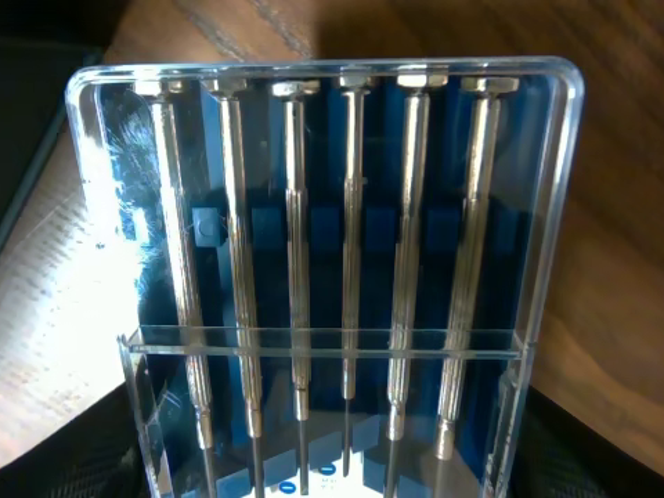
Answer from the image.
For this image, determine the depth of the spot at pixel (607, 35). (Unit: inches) about 4.6 inches
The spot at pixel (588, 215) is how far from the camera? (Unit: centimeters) about 13.5 centimeters
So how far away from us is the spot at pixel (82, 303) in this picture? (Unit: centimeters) about 15.2 centimeters
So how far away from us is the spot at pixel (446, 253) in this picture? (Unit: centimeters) about 7.4 centimeters
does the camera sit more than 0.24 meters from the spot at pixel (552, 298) no
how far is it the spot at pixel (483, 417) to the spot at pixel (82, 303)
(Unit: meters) about 0.134 meters
